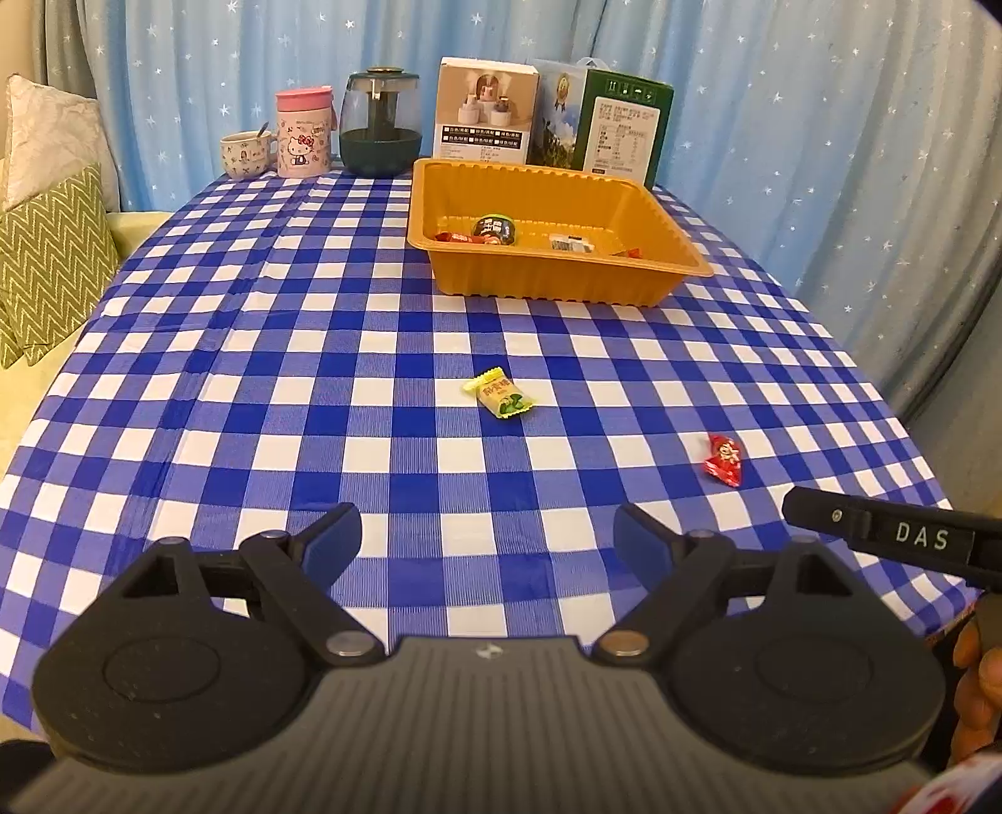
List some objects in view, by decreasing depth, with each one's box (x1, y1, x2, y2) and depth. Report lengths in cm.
- dark green electric kettle: [339, 67, 421, 178]; 61.3 cm
- white patterned mug: [220, 130, 276, 180]; 58.1 cm
- pink thermos: [276, 86, 336, 178]; 56.5 cm
- white cardboard box: [433, 57, 539, 164]; 55.2 cm
- green box: [529, 60, 674, 188]; 49.7 cm
- orange plastic basket: [408, 159, 713, 306]; 46.1 cm
- yellow candy: [463, 368, 533, 419]; 31.1 cm
- red candy: [703, 433, 741, 488]; 28.0 cm

